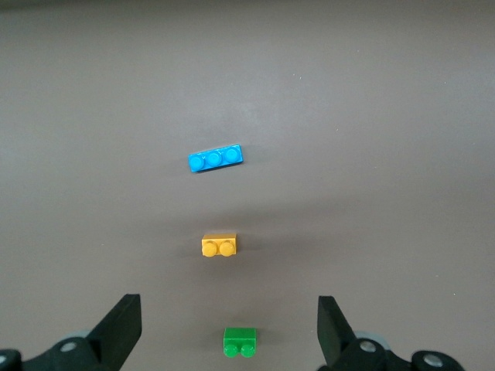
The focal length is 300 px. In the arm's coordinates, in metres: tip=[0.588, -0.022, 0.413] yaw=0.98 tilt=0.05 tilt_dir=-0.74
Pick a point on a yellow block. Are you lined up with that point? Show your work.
Yellow block: pixel (222, 243)
Going straight down, the gripper lands at: (246, 190)
Offset right in the image ≈ -0.045 m
Offset up in the image ≈ -0.089 m
Image right, in the arm's axes = (cos(yaw), sin(yaw)) = (cos(0.98), sin(0.98)) = (0.557, 0.830)
Image up, in the arm's axes = (-sin(yaw), cos(yaw)) = (-0.830, 0.557)
Move = offset right × image right + offset up × image up = -0.045 × (0.557, 0.830) + (-0.089) × (-0.830, 0.557) = (0.049, -0.087) m
Goal = tip + move = (0.588, -0.022) + (0.049, -0.087) = (0.637, -0.109) m
Distance to move = √(0.049² + (-0.087)²) = 0.100 m
Lined up (within 0.02 m)? 0.100 ≥ 0.02, so no
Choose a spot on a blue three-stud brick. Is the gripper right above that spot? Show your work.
Blue three-stud brick: pixel (213, 158)
Going straight down, the gripper lands at: (246, 190)
Offset right in the image ≈ -0.055 m
Offset up in the image ≈ 0.066 m
Image right, in the arm's axes = (cos(yaw), sin(yaw)) = (cos(0.98), sin(0.98)) = (0.557, 0.830)
Image up, in the arm's axes = (-sin(yaw), cos(yaw)) = (-0.830, 0.557)
Move = offset right × image right + offset up × image up = -0.055 × (0.557, 0.830) + 0.066 × (-0.830, 0.557) = (-0.085, -0.009) m
Goal = tip + move = (0.588, -0.022) + (-0.085, -0.009) = (0.503, -0.031) m
Distance to move = √((-0.085)² + (-0.009)²) = 0.085 m
Lined up (within 0.02 m)? 0.085 ≥ 0.02, so no
